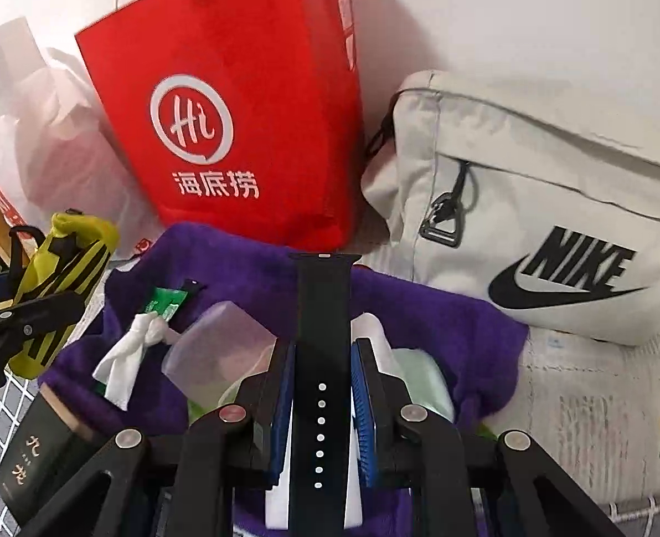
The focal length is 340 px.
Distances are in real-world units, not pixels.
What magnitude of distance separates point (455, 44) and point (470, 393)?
1.000 feet

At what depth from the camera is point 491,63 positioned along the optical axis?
264 mm

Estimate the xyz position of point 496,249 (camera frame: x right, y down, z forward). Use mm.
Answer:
(120, -13, 225)

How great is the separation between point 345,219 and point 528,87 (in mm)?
196

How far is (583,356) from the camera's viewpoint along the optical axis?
232mm

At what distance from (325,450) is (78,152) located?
0.384 m

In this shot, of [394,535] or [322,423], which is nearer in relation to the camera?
[322,423]

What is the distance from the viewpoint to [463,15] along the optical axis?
23.7cm

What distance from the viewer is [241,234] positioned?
0.334 meters

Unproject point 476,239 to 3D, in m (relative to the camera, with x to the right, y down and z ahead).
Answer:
(0.106, -0.021, 0.231)

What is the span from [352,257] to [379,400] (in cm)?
7.7

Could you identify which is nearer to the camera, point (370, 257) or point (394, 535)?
point (394, 535)

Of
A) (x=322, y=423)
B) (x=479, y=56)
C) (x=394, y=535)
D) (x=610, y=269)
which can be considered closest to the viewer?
(x=322, y=423)

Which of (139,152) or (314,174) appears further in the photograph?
(139,152)

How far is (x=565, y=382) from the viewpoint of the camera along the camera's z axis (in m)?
0.221

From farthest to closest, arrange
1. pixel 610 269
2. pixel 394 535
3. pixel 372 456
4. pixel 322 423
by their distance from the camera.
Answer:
1. pixel 610 269
2. pixel 394 535
3. pixel 322 423
4. pixel 372 456

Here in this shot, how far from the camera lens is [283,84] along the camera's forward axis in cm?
20.8

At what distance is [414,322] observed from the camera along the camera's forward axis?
26.4cm

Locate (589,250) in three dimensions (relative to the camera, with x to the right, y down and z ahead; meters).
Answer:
(0.189, -0.012, 0.195)

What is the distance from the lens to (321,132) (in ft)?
0.767

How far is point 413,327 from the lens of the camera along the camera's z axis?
26.3 cm

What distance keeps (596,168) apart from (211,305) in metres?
0.347

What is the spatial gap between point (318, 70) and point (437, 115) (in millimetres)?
91
